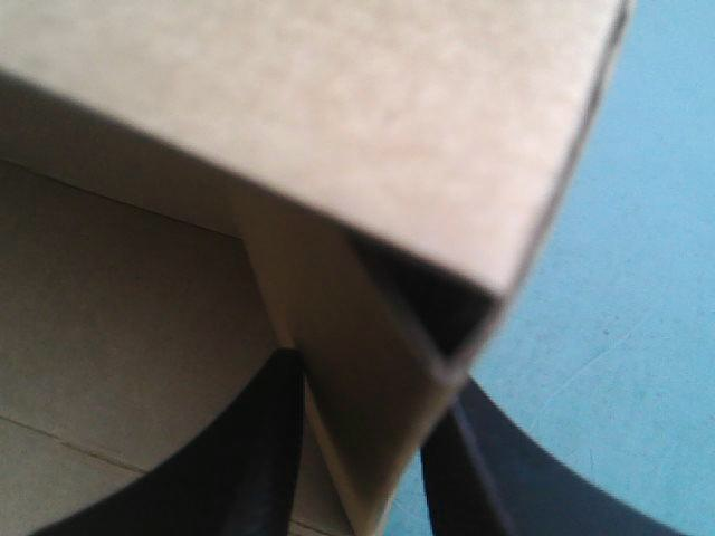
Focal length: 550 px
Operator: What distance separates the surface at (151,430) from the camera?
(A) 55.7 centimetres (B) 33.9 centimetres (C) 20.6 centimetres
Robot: (C)
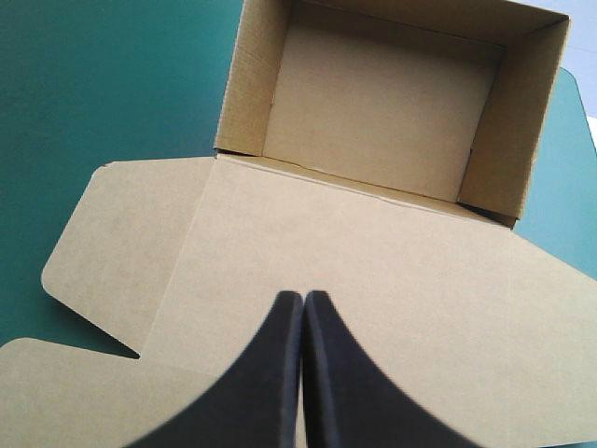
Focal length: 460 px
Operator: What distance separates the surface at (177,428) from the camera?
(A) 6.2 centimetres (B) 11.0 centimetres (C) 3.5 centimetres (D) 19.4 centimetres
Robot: (A)
